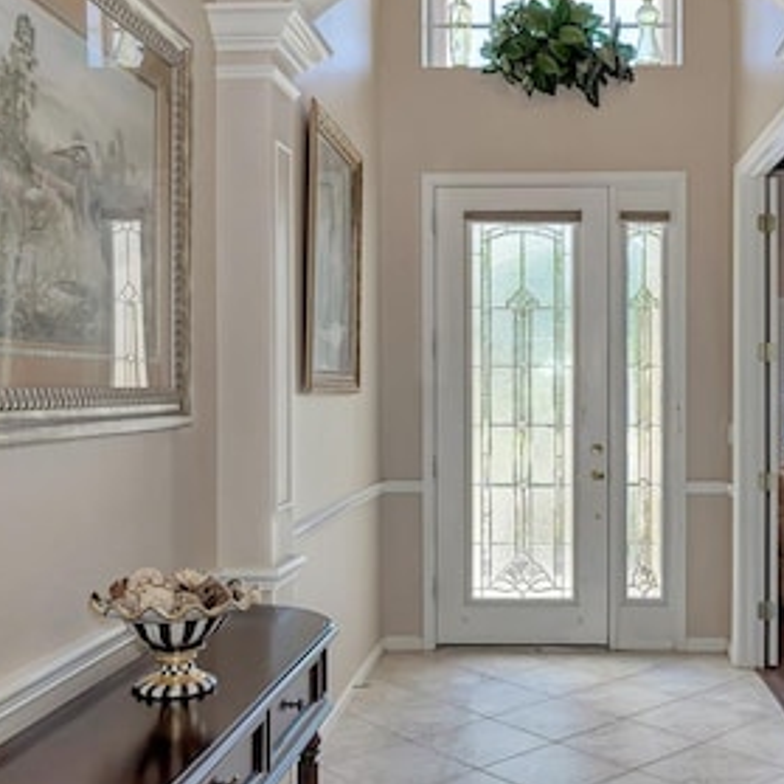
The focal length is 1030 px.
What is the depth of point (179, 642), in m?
1.685
